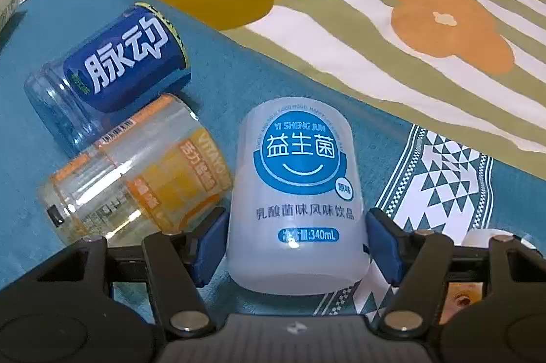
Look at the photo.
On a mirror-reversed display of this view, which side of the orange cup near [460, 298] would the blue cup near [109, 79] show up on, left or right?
right
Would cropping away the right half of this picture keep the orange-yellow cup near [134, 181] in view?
yes
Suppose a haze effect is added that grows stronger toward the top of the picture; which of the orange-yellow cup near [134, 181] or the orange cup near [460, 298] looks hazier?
the orange-yellow cup
